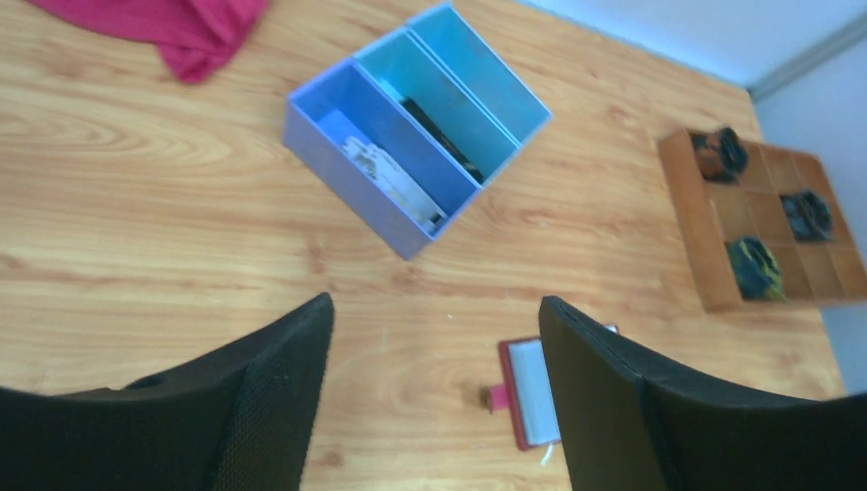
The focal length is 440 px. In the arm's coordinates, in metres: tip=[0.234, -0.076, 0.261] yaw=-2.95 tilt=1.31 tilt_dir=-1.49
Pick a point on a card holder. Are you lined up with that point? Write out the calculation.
Card holder: pixel (523, 394)
Where the gripper would land if it went straight down: (323, 385)
Offset right in the image ≈ 0.188 m
Offset up in the image ≈ 0.003 m
Image right, in the arm's axes = (cos(yaw), sin(yaw)) = (cos(-2.95), sin(-2.95)) = (-0.982, -0.190)
Image up, in the arm's axes = (-sin(yaw), cos(yaw)) = (0.190, -0.982)
Move = offset right * image right + offset up * image up = 0.188 * (-0.982, -0.190) + 0.003 * (0.190, -0.982) = (-0.184, -0.039) m
New position = tip + move = (0.234, -0.076) + (-0.184, -0.039) = (0.050, -0.115) m
Length of the move = sqrt((-0.184)^2 + (-0.039)^2) = 0.188 m
Lined up (within 0.02 m)? 0.188 >= 0.02, so no
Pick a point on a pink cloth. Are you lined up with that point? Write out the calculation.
Pink cloth: pixel (174, 26)
Where the gripper would land if it went straight down: (323, 385)
Offset right in the image ≈ -0.178 m
Offset up in the image ≈ 0.296 m
Image right, in the arm's axes = (cos(yaw), sin(yaw)) = (cos(-2.95), sin(-2.95)) = (-0.982, -0.190)
Image up, in the arm's axes = (-sin(yaw), cos(yaw)) = (0.190, -0.982)
Move = offset right * image right + offset up * image up = -0.178 * (-0.982, -0.190) + 0.296 * (0.190, -0.982) = (0.231, -0.257) m
New position = tip + move = (0.234, -0.076) + (0.231, -0.257) = (0.465, -0.333) m
Length of the move = sqrt(0.231^2 + (-0.257)^2) = 0.346 m
Lined up (within 0.02 m)? 0.346 >= 0.02, so no
